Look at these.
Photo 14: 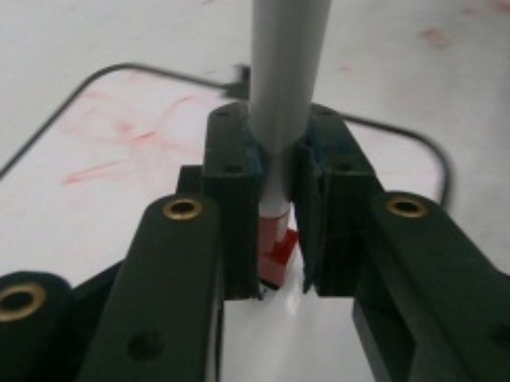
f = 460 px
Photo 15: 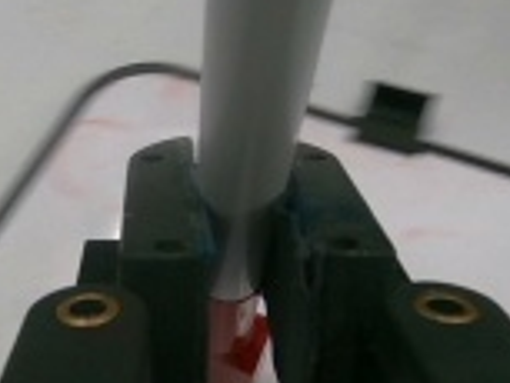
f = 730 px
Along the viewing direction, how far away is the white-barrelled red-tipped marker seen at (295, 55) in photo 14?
about 74 millimeters
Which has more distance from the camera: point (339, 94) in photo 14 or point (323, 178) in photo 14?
point (339, 94) in photo 14
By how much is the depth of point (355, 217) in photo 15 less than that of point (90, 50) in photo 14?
139 millimeters
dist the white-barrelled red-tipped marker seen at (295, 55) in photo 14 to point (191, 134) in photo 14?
about 113 millimeters
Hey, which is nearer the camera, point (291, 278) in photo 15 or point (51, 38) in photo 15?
point (291, 278) in photo 15
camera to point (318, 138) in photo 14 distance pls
about 91 millimeters
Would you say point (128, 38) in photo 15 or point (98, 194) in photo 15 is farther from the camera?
point (128, 38) in photo 15
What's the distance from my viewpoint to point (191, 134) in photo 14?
about 183 millimeters
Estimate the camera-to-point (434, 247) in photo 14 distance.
about 66 millimeters
